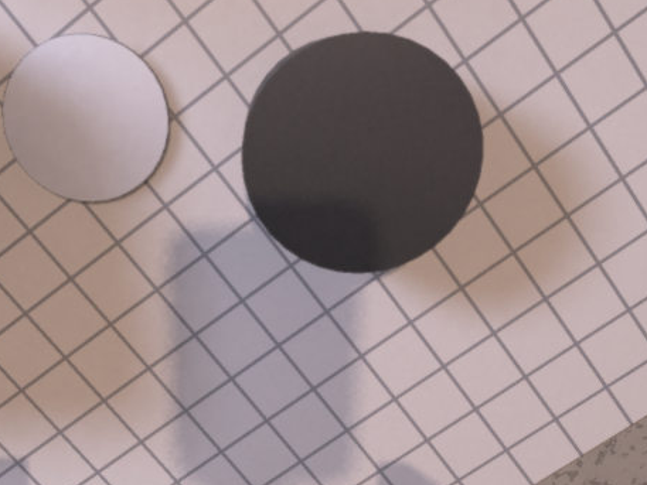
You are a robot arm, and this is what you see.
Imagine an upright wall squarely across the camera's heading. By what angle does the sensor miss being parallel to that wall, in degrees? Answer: roughly 75 deg
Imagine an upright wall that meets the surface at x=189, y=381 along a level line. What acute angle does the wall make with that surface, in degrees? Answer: roughly 90 deg
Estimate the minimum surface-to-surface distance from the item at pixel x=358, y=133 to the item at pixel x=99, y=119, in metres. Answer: roughly 0.01 m
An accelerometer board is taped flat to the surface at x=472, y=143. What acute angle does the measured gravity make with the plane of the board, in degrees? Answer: roughly 90 deg
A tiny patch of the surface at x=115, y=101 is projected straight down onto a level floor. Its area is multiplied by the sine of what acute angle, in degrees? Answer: roughly 90 deg
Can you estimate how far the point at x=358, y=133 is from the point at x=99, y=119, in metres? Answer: roughly 0.04 m
